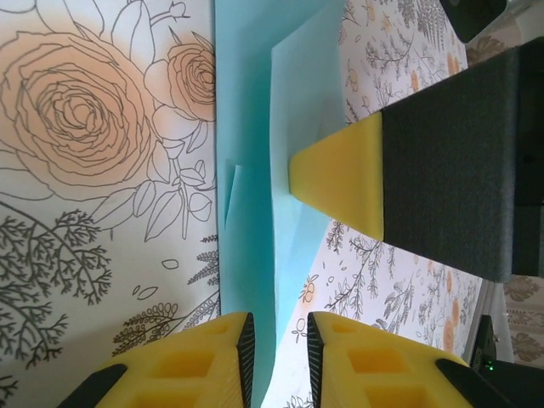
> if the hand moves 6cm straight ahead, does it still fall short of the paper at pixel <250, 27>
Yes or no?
yes
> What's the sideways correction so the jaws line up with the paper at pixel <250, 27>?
1.2cm left, approximately.
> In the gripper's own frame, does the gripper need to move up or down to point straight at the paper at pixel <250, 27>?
Move the gripper up.
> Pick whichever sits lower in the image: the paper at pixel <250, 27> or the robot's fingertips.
In the image, the robot's fingertips appear lower than the paper at pixel <250, 27>.
